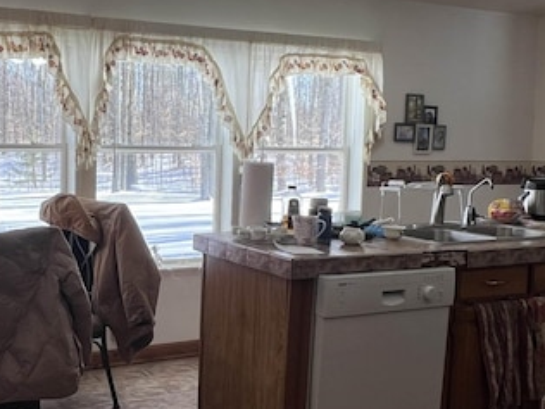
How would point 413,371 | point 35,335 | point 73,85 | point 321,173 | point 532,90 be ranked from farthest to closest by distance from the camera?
point 532,90 → point 321,173 → point 73,85 → point 413,371 → point 35,335

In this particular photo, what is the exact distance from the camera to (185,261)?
4.30 metres

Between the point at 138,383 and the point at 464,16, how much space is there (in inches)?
141

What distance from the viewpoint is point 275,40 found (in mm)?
4429

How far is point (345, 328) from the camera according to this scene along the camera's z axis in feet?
8.06

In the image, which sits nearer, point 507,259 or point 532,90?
point 507,259

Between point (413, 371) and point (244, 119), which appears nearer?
point (413, 371)

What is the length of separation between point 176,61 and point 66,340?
7.41ft

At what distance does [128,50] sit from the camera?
3937 mm

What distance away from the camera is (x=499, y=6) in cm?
539

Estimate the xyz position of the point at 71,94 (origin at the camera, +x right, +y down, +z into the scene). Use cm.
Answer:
(-112, -62, 377)

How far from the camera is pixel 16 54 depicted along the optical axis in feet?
11.9

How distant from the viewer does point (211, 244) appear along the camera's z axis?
277cm

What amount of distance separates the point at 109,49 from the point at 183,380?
1.91 metres

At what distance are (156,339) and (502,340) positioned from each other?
2087 mm

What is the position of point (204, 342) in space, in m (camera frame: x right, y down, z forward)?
(-0.28, 0.57, 2.86)

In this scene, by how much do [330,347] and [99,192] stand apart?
2.06 m

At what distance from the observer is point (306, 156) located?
478 centimetres

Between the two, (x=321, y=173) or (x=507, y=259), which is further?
(x=321, y=173)

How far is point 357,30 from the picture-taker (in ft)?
16.0

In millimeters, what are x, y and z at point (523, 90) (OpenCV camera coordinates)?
(1928, -889, 5731)

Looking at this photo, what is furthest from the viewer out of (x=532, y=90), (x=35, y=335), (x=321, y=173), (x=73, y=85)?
(x=532, y=90)

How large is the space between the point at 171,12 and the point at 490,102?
8.79ft
